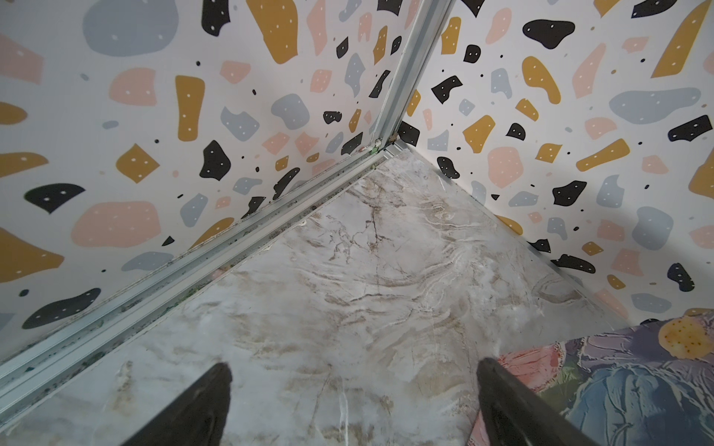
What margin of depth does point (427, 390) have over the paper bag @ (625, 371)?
7.6 cm.
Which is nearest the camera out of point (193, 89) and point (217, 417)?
Point (217, 417).
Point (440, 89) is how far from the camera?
40.2 cm.
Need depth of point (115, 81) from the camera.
15.7 cm.
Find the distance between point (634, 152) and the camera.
30.2 cm.
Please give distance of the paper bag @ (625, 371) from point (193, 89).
36.2 cm.
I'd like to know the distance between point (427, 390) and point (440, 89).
40.0 cm.
